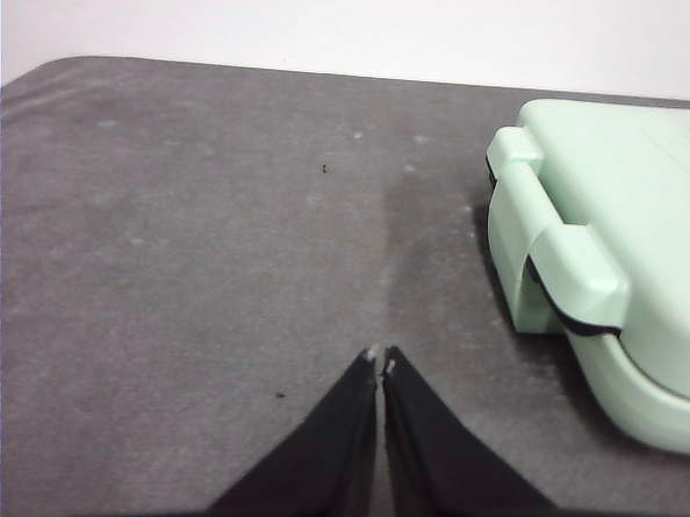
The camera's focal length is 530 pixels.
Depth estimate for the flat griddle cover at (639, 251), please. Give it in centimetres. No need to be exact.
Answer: ~23 cm
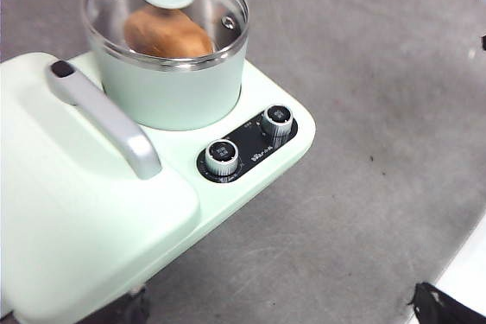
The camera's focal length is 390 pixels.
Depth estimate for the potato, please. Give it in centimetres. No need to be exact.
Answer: ~38 cm
